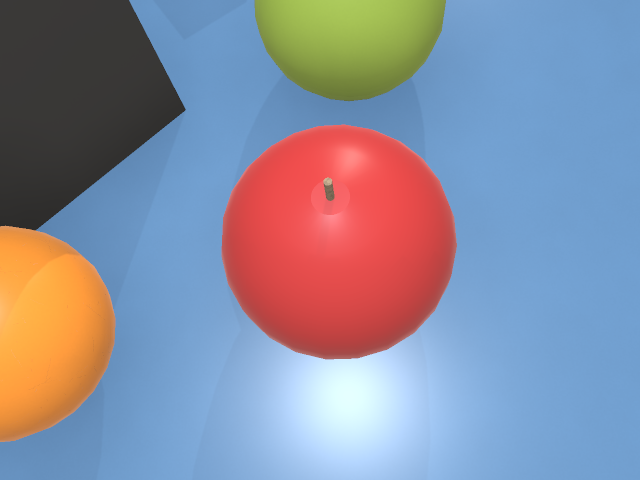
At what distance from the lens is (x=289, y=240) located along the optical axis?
0.602ft

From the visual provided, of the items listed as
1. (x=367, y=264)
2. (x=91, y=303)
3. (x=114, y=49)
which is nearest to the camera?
(x=367, y=264)

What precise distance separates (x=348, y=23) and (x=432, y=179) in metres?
0.07

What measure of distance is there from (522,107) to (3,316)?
218 millimetres

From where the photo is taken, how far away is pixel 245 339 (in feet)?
0.81

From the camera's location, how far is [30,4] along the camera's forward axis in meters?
0.20

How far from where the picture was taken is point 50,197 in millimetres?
265

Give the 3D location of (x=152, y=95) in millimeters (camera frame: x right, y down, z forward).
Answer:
(-71, -61, 266)

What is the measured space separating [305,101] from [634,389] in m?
0.18

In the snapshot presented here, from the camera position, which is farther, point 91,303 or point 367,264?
point 91,303

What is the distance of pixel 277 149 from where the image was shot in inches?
7.95

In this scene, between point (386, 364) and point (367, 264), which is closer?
point (367, 264)

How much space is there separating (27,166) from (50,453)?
0.11 metres

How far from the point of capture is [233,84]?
291mm

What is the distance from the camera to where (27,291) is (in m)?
0.20

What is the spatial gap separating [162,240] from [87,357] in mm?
71

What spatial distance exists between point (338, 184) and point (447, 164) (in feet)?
0.32

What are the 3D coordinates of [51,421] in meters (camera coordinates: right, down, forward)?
(-0.090, 0.061, 0.211)

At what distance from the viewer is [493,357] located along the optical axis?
0.777 feet

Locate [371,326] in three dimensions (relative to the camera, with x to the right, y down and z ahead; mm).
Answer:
(16, 26, 190)

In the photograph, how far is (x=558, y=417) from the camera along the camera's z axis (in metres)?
0.23

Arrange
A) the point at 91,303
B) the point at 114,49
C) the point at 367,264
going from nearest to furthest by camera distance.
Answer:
the point at 367,264 < the point at 91,303 < the point at 114,49
